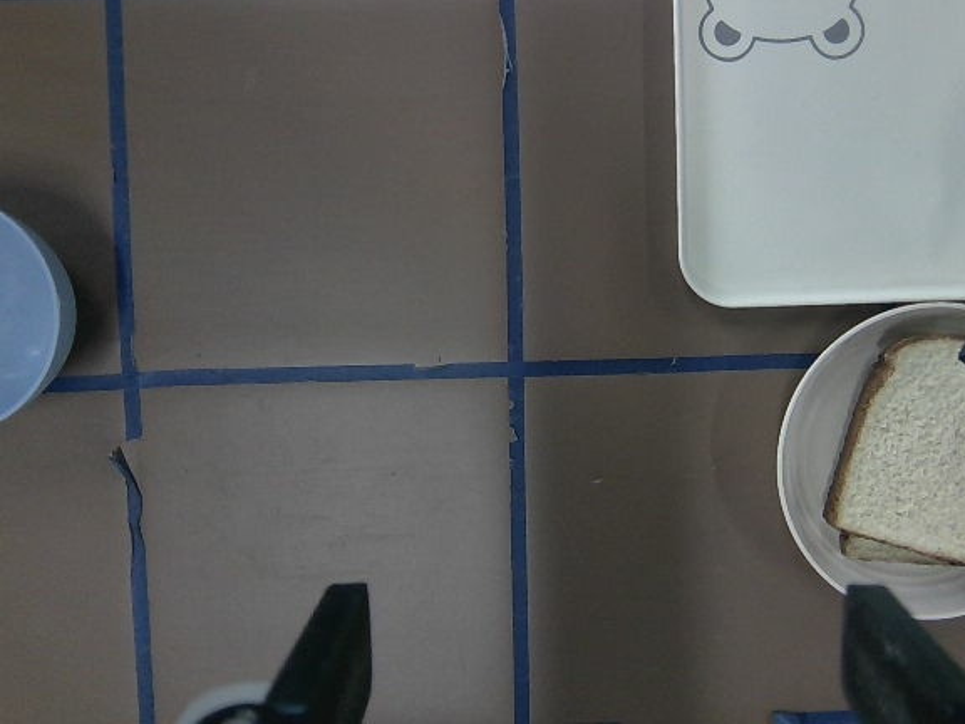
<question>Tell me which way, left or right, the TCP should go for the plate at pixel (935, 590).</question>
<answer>Right for the plate at pixel (935, 590).</answer>
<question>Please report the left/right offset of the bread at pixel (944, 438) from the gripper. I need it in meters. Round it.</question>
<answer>0.23 m to the right or so.</answer>
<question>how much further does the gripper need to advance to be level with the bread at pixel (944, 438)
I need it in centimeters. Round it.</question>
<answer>Something like 31 cm.</answer>
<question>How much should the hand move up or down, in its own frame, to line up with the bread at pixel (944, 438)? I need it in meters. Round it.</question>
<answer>It's 0.05 m down.</answer>
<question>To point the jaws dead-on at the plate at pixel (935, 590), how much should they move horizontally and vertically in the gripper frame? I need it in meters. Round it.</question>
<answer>Go 0.24 m to the right and 0.15 m down.</answer>
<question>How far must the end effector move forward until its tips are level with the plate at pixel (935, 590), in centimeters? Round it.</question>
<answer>About 33 cm, forward only.</answer>
